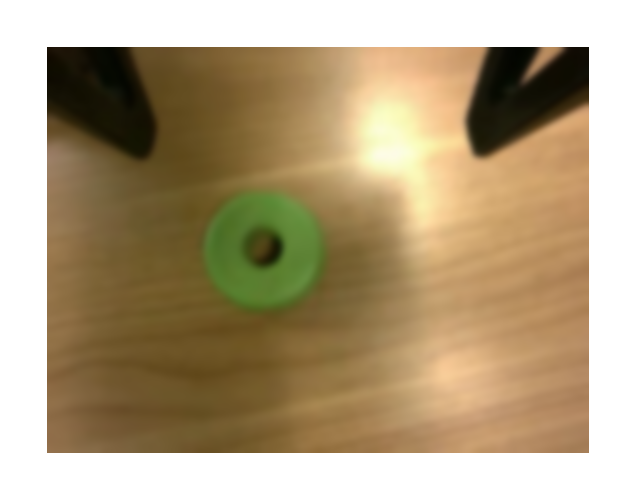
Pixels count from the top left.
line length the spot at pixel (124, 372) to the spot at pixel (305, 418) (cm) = 8.3
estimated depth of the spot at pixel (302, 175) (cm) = 15.9
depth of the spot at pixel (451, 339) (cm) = 14.6
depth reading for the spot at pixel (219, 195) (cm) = 15.9
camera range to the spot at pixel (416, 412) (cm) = 14.1
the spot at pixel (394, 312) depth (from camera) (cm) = 14.8
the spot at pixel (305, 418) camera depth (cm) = 14.2
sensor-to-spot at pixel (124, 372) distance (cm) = 14.7
